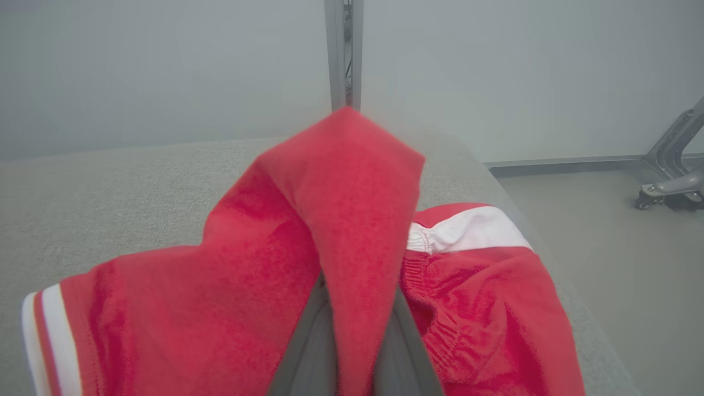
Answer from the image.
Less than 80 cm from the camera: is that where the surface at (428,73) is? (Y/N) Y
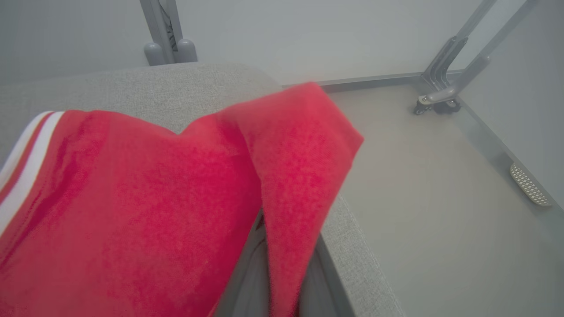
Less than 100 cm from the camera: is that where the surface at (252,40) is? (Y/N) Y
